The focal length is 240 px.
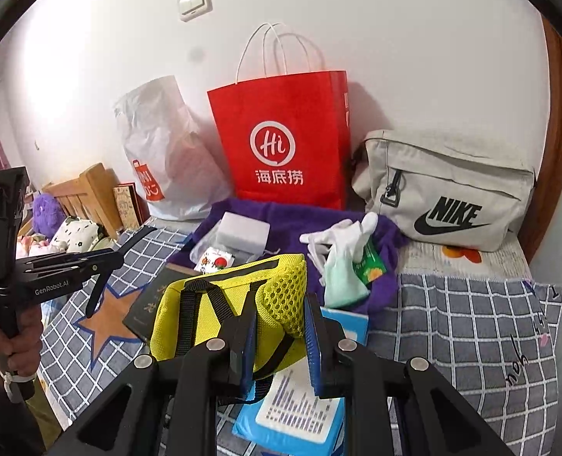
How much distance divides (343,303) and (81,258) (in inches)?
11.91

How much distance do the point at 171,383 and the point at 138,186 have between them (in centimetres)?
57.1

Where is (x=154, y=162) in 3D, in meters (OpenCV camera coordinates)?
(-0.248, -0.131, 0.411)

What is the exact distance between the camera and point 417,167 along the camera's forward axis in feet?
1.052

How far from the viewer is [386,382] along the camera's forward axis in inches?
2.32

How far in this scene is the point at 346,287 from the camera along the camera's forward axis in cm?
28.7

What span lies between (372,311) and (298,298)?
17.4 centimetres

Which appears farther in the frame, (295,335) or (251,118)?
(251,118)

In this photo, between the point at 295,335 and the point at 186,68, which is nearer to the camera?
the point at 295,335

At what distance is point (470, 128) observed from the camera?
1.097ft

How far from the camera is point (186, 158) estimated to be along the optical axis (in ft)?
1.449

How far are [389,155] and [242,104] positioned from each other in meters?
0.260

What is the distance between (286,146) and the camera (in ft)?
1.283

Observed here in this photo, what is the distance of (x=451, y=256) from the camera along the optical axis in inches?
13.16

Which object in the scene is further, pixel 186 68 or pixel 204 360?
pixel 186 68

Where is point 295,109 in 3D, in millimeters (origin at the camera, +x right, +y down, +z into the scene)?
(22, -190, 346)

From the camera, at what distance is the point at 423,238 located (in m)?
0.360

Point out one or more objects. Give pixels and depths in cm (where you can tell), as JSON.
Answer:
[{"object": "wooden headboard", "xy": [87, 192], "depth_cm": 81.8}, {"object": "grey Nike bag", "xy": [451, 192], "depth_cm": 30.2}, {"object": "dark booklet", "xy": [153, 304]}, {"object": "yellow mesh pouch", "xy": [234, 312]}, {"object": "blue box", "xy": [296, 412], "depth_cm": 15.8}]
